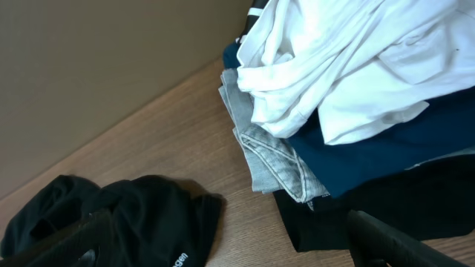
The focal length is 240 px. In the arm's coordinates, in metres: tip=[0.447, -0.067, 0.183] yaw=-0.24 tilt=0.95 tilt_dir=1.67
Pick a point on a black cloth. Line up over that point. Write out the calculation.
Black cloth: pixel (419, 199)
Spot straight below the gripper: (307, 237)
Offset right in the picture ≈ 0.100 m
Offset up in the picture ≈ 0.031 m
Picture right, in the arm's axes = (cos(yaw), sin(yaw)) = (cos(-0.24), sin(-0.24)) = (0.971, -0.238)
Picture up, in the arm's axes = (-sin(yaw), cos(yaw)) = (0.238, 0.971)
Move = offset right × picture right + offset up × picture up = 0.100 × (0.971, -0.238) + 0.031 × (0.238, 0.971) = (0.104, 0.006) m
Goal = tip + move = (0.447, -0.067) + (0.104, 0.006) = (0.551, -0.061) m
Distance to move = √(0.104² + 0.006²) = 0.104 m
Lined up before the move (within 0.02 m)? 0.104 ≥ 0.02, so no
